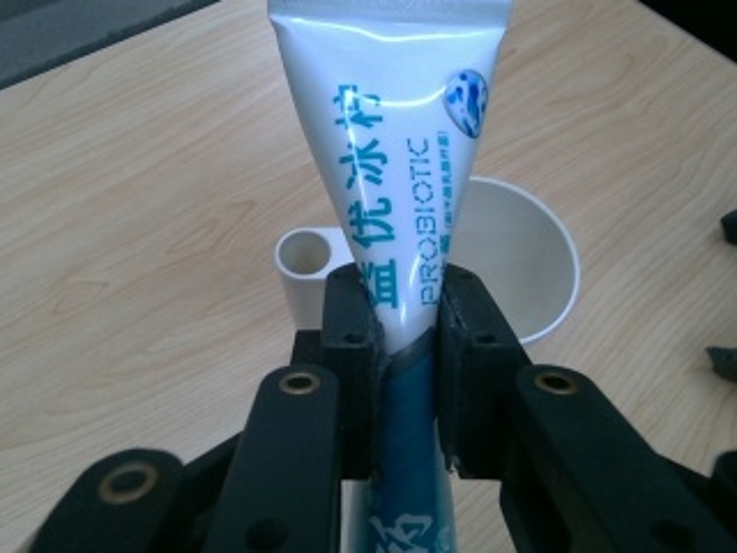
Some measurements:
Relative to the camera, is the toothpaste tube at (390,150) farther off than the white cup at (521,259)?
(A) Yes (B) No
B
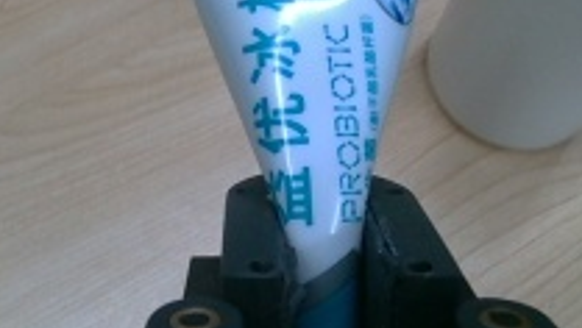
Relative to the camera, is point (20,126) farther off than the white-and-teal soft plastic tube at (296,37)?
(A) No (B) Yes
B
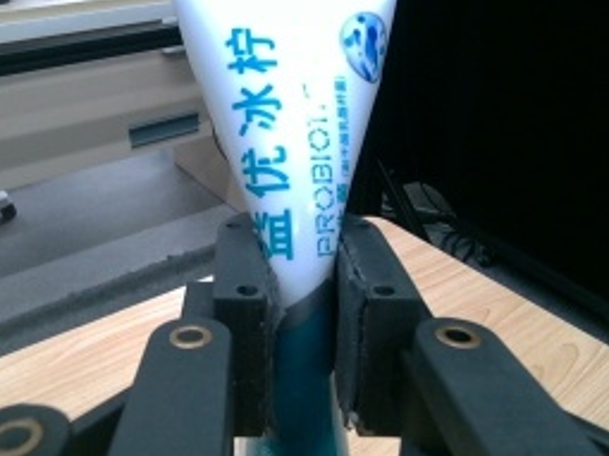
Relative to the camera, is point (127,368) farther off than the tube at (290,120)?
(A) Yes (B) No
A
